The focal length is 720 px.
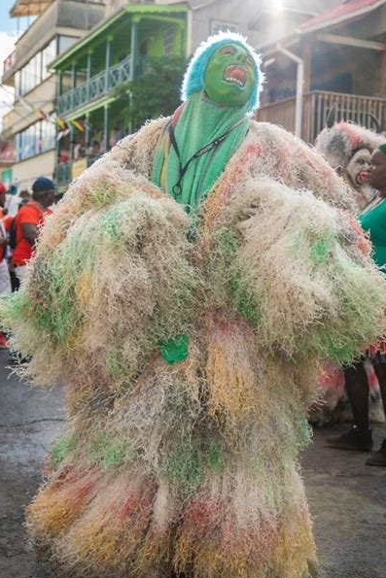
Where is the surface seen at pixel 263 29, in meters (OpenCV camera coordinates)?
(2.06, -7.64, 21.20)

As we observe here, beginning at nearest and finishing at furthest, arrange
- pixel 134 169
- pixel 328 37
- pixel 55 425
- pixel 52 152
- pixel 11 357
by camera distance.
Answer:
pixel 134 169
pixel 55 425
pixel 11 357
pixel 328 37
pixel 52 152

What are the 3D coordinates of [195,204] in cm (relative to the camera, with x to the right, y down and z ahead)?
(1, -31, 268)

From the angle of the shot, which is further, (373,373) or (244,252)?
(373,373)

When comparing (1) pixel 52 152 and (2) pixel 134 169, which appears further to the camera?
(1) pixel 52 152

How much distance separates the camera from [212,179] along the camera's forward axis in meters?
2.67

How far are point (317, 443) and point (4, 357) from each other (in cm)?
496

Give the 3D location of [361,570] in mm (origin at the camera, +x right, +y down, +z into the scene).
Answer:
(694, 1163, 3009)

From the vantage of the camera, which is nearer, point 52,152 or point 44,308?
point 44,308

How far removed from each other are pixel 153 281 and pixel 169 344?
9.3 inches

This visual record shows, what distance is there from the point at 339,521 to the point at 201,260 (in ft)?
5.74

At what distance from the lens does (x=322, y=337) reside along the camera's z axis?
7.73ft

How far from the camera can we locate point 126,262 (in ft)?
7.57

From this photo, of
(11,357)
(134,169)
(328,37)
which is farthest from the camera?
(328,37)

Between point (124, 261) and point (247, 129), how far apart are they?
81 cm

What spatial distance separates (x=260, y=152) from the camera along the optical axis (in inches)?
104

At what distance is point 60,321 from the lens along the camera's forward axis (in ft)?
8.09

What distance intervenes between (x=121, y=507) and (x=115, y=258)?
0.80m

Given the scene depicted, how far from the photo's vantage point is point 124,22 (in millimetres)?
24088

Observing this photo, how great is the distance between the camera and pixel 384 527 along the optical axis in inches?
137

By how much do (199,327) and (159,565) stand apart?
0.78 metres

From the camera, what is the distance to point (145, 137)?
285 centimetres

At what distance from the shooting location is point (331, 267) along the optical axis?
2.32 meters
